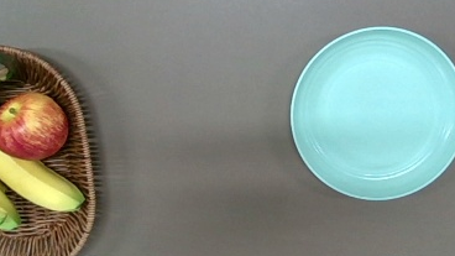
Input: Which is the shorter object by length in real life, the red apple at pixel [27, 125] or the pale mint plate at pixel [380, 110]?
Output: The red apple.
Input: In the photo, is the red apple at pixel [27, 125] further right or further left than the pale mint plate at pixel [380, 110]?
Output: Left.
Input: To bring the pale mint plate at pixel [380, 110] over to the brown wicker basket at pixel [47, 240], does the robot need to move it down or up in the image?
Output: Down.
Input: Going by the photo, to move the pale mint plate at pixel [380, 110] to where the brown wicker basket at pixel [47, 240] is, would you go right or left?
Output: Left.
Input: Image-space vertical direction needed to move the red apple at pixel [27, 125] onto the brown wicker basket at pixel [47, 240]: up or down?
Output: Down.
